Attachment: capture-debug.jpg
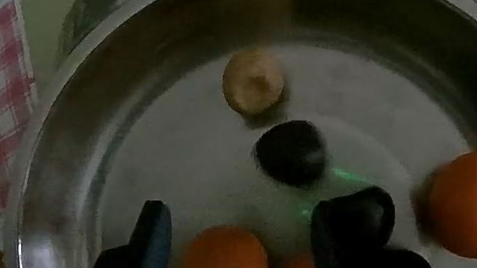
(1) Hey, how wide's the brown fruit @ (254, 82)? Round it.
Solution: About 3 centimeters.
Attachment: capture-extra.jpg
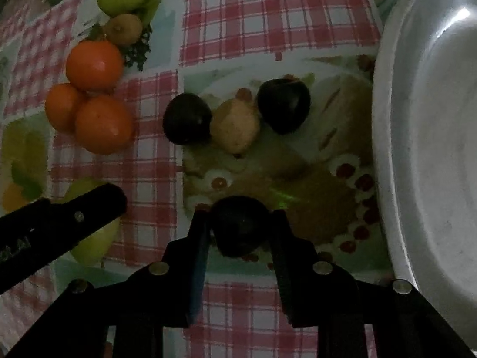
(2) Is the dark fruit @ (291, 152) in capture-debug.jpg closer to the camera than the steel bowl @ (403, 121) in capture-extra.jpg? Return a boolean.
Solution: False
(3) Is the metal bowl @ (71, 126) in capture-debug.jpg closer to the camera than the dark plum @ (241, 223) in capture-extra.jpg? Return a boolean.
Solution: False
